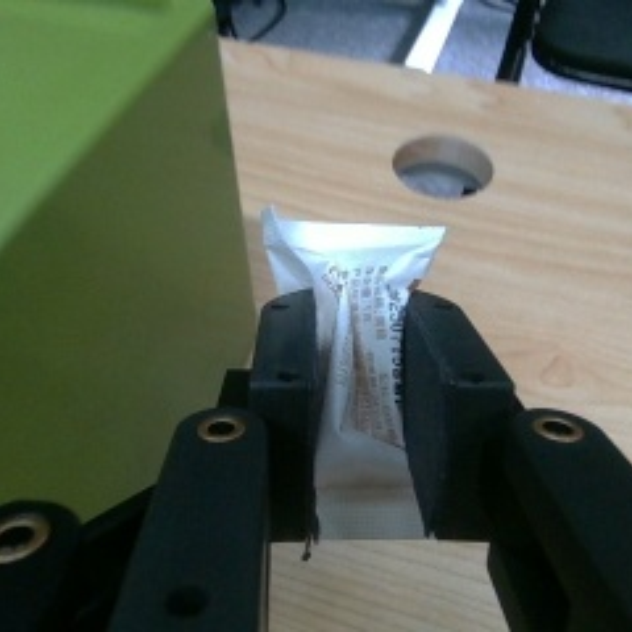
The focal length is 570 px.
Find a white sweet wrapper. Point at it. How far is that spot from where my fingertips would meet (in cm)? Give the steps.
Where the fingertips would meet: at (344, 349), depth ≈ 11.2 cm
White sweet wrapper: at (359, 262), depth ≈ 9.5 cm
Ahead = object depth − fingertip depth = 9.5 − 11.2 = -1.7 cm
Right of the fingertips ≈ 0.1 cm
Down from the fingertips ≈ -1.5 cm
Distance = √(ahead² + right² + down²) = √((-1.7)² + 0.1² + (-1.5)²) = 2.3 cm
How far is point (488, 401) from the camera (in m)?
0.074
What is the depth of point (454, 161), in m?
0.301
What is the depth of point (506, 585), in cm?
7.0
